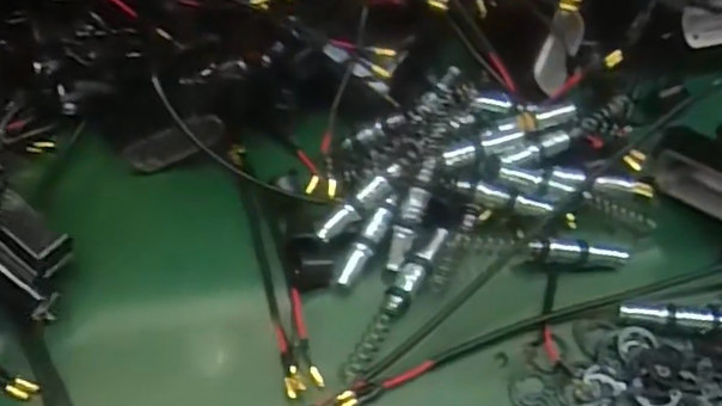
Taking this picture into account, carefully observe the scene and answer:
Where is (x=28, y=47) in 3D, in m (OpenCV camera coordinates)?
(-0.165, -0.078, 0.364)

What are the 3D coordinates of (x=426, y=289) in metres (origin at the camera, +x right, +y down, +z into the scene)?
(0.031, 0.041, 0.343)

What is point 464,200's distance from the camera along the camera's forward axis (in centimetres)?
35.6

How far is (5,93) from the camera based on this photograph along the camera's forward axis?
36.6 cm

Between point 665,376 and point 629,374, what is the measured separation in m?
0.01

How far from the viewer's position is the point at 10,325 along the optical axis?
13.16 inches

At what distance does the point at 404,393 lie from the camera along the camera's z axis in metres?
0.33

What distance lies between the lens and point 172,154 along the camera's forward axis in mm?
370

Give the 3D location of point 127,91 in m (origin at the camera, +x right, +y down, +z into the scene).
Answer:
(-0.118, -0.056, 0.369)

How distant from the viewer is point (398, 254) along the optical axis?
1.129 feet

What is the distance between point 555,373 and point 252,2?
23.5 centimetres

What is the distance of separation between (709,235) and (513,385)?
130 mm

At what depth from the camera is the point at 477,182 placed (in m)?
0.35

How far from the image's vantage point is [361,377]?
0.31 m

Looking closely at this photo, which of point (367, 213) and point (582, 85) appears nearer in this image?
point (367, 213)

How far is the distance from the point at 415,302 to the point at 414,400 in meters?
0.04

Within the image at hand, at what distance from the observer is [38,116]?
1.249ft

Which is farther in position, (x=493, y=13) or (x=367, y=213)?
(x=493, y=13)

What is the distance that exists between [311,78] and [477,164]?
0.333 feet

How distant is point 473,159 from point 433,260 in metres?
0.05

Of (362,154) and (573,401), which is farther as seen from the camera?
(362,154)
